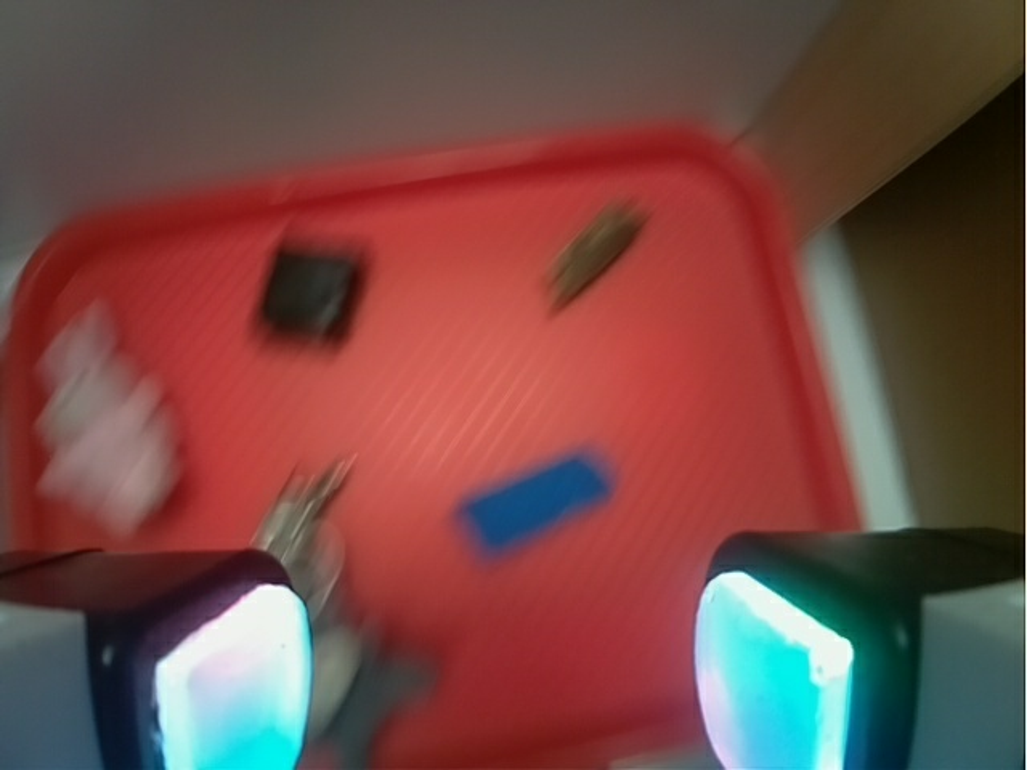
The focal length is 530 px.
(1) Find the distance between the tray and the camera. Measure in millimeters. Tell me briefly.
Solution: 266 mm or so.
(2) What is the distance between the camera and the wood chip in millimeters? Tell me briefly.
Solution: Around 270 mm.
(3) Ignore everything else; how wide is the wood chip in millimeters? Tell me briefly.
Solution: 23 mm wide.
